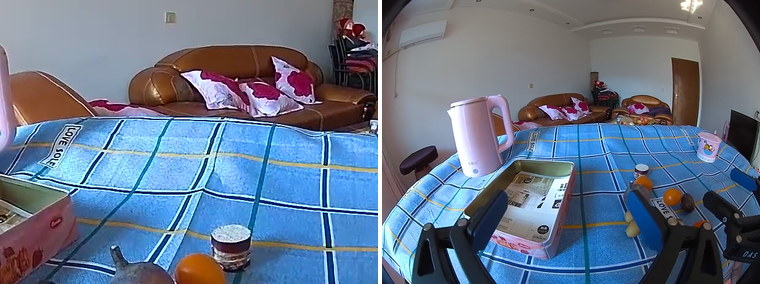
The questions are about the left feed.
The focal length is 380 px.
To grasp the small jar at 231,247, what opening width is needed?
A: 20 millimetres
B: 33 millimetres
=> B
